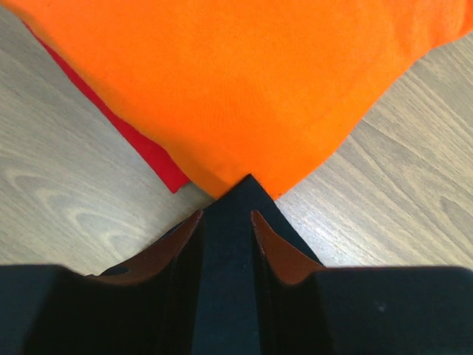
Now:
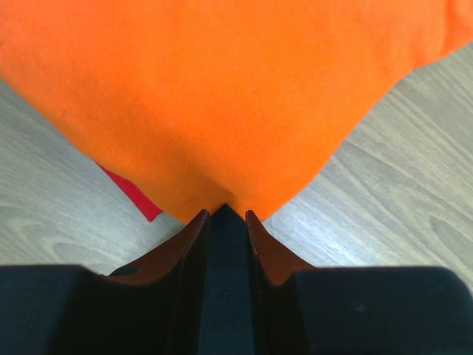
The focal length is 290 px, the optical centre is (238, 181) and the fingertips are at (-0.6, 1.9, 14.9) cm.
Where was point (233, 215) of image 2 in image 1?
[255, 187]
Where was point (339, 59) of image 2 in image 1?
[364, 34]
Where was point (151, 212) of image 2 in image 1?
[175, 184]
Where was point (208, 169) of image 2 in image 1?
[237, 136]
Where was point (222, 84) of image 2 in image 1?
[254, 53]
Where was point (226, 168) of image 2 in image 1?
[253, 136]
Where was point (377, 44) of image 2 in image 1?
[400, 20]
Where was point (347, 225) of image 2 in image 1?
[361, 203]
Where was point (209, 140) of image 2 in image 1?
[239, 107]
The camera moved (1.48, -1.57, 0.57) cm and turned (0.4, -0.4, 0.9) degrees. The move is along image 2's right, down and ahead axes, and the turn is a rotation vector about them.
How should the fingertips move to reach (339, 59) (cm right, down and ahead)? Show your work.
Same point in image 1: (364, 34)
Lens distortion: small
Corrected for the turn = (364, 34) rotated by (-0.4, 0.4, -0.9) degrees = (364, 34)
Parallax in x = 364 − 339 = 25 px
Pixels from centre = 364 − 238 = 126 px
Depth = (focal length × move right − pixels from centre × move ahead) / parallax = (290 × 1.48 − 126 × 0.57) / 25 = (429.2 − 71.82) / 25 = 357.38 / 25 = 14.3 cm
Right of the camera = (x − centre x) × depth / focal length = (339 − 238) × 14.3 / 290 = 5.0 cm
Down from the camera = (y − centre y) × depth / focal length = (59 − 181) × 14.3 / 290 = -6.0 cm
From the fingertips = (right, down, depth) − fingertips = (5.0, -6.0, 14.3) − (-0.6, 1.9, 14.9) = (5.6, -7.9, -0.6) cm
Between the fingers? no
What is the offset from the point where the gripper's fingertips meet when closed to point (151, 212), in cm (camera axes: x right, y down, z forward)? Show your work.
Same point in image 1: (175, 184)
Lens distortion: small
Corrected for the turn = (175, 184) rotated by (-0.4, 0.4, -0.9) degrees = (177, 187)
Parallax in x = 177 − 151 = 26 px
Pixels from centre = 177 − 238 = -61 px
Depth = (focal length × move right − pixels from centre × move ahead) / parallax = (290 × 1.48 − (-61) × 0.57) / 26 = (429.2 − (-34.77)) / 26 = 463.97 / 26 = 17.8 cm
Right of the camera = (x − centre x) × depth / focal length = (151 − 238) × 17.8 / 290 = -5.3 cm
Down from the camera = (y − centre y) × depth / focal length = (212 − 181) × 17.8 / 290 = 1.9 cm
From the fingertips = (right, down, depth) − fingertips = (-5.3, 1.9, 17.8) − (-0.6, 1.9, 14.9) = (-4.7, 0.0, 2.9) cm
Between the fingers? no
